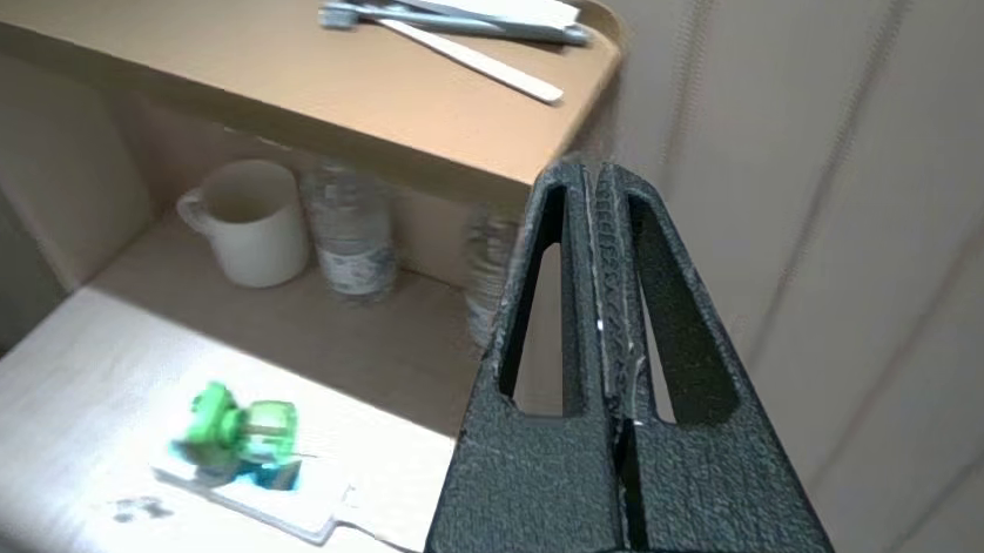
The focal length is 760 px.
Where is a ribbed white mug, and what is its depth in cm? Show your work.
Position in the image: (240, 209)
Opposite edges: (217, 169), (297, 274)
Apparent size = sqrt((297 - 217)^2 + (274 - 169)^2) = 132 px
Real size: about 13.0 cm
Distance = focal length * real size / apparent size = 760 * 13.0 / 132 = 74.8 cm
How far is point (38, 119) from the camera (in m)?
0.656
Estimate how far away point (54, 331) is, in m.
0.715
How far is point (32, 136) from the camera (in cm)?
65.6
